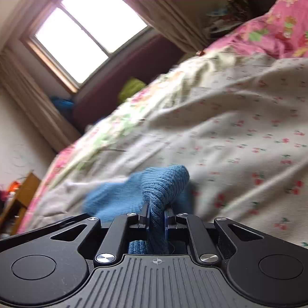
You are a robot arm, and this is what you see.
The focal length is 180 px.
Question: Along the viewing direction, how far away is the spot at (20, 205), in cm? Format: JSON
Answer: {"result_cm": 121.1}

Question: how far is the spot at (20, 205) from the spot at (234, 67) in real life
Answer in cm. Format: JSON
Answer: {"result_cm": 177.6}

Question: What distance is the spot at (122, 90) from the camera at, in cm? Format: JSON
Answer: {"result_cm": 191.5}

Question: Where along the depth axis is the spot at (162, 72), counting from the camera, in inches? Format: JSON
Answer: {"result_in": 72.3}

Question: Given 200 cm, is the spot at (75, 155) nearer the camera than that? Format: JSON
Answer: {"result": true}

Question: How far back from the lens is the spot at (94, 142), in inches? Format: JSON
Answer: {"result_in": 34.2}

